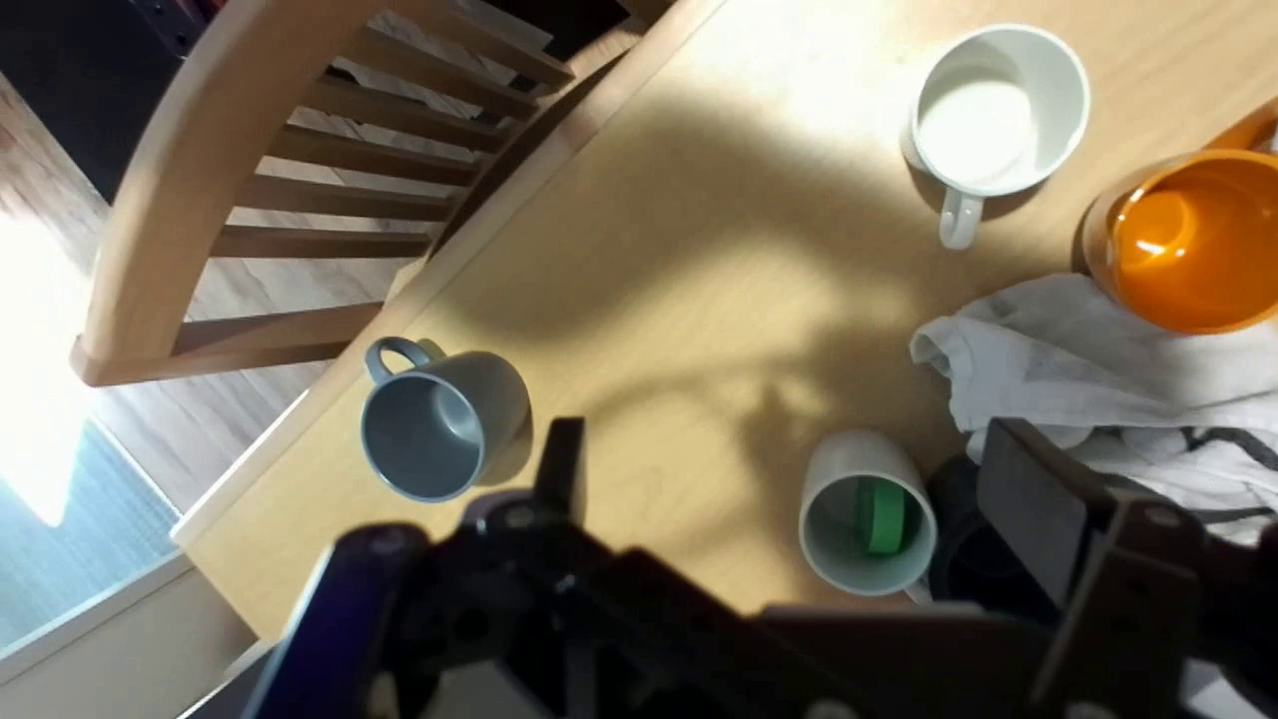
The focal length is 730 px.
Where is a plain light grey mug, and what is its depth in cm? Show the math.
Location: (436, 405)
Endpoints: (361, 415), (526, 427)
Span in pixels = sqrt((526 - 361)**2 + (427 - 415)**2) = 165 px
Actual span ~ 11.5 cm
Distance from the camera = focal length * actual span / span in pixels = 730 * 11.5 / 165 = 50.9 cm
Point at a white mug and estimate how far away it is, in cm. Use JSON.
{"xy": [1000, 106], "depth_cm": 41.8}
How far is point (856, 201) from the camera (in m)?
0.461
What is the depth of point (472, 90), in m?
0.587
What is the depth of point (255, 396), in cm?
166.2
